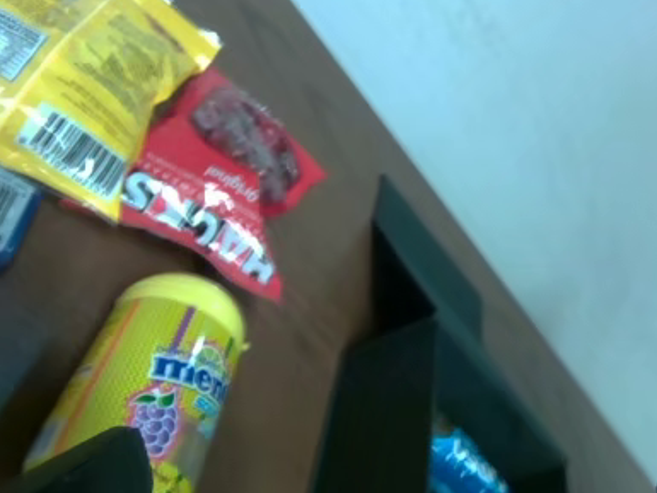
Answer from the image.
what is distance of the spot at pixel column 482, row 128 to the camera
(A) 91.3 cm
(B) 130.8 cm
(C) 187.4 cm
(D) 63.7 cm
(D) 63.7 cm
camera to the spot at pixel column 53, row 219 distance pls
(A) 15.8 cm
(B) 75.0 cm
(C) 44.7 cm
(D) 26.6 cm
(D) 26.6 cm
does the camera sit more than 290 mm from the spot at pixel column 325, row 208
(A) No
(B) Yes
(B) Yes
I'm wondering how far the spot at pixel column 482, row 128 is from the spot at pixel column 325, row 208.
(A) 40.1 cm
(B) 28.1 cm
(B) 28.1 cm
